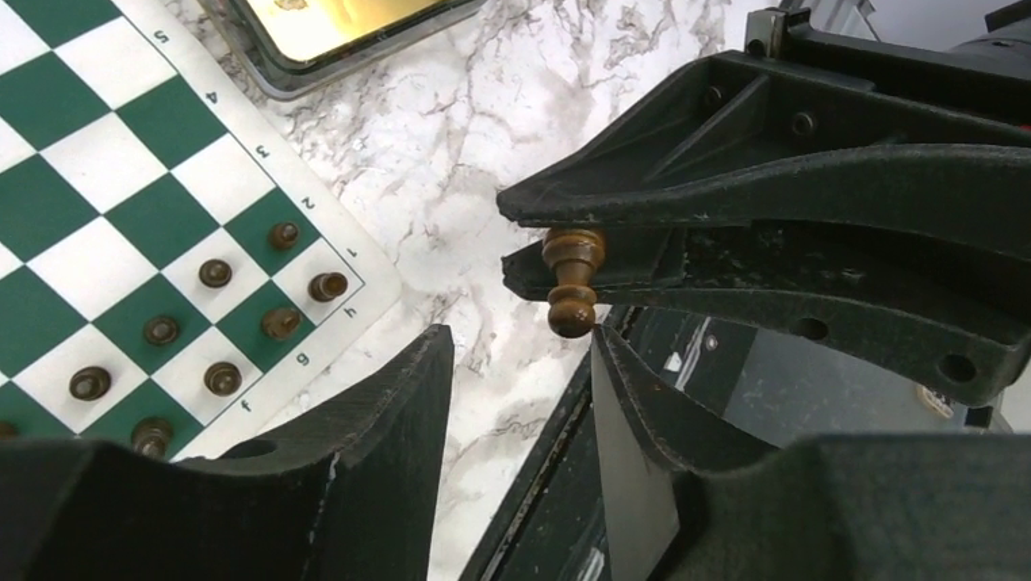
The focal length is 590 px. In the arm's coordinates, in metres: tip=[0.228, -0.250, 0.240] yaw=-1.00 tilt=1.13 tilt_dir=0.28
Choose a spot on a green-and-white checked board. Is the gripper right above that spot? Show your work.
Green-and-white checked board: pixel (140, 178)
Spot straight below the gripper: (520, 337)
Error right in the image ≈ -0.099 m
Error up in the image ≈ 0.087 m
Image right, in the arm's axes = (cos(yaw), sin(yaw)) = (cos(-1.00), sin(-1.00)) = (0.540, -0.841)
Image up, in the arm's axes = (-sin(yaw), cos(yaw)) = (0.841, 0.540)
Move = error right × image right + error up × image up = -0.099 × (0.540, -0.841) + 0.087 × (0.841, 0.540) = (0.020, 0.130) m
Target = tip + move = (0.228, -0.250) + (0.020, 0.130) = (0.248, -0.120) m
Distance to move = √(0.020² + 0.130²) = 0.132 m
Lined up (within 0.02 m)? 0.132 ≥ 0.02, so no
